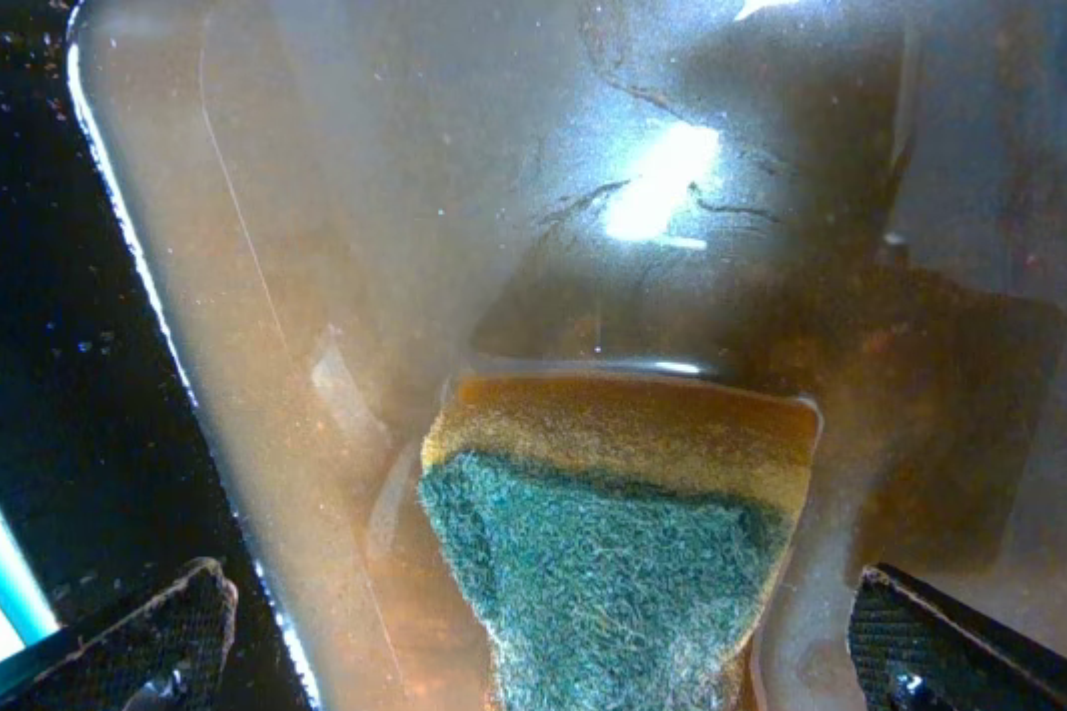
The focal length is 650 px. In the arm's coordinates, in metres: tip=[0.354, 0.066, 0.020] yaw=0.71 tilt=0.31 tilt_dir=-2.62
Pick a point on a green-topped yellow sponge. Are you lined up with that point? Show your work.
Green-topped yellow sponge: at (601, 541)
Spot straight below the gripper: (535, 595)
Gap right in the image ≈ 0.010 m
Gap up in the image ≈ 0.014 m
Image right, in the arm's axes = (cos(yaw), sin(yaw)) = (cos(0.71), sin(0.71)) = (0.758, 0.652)
Image up, in the arm's axes = (-sin(yaw), cos(yaw)) = (-0.652, 0.758)
Move = gap right × image right + gap up × image up = 0.010 × (0.758, 0.652) + 0.014 × (-0.652, 0.758) = (-0.002, 0.017) m
Goal = tip + move = (0.354, 0.066) + (-0.002, 0.017) = (0.352, 0.083) m
Distance to move = √((-0.002)² + 0.017²) = 0.017 m
Lined up (within 0.02 m)? 0.017 < 0.02, so yes
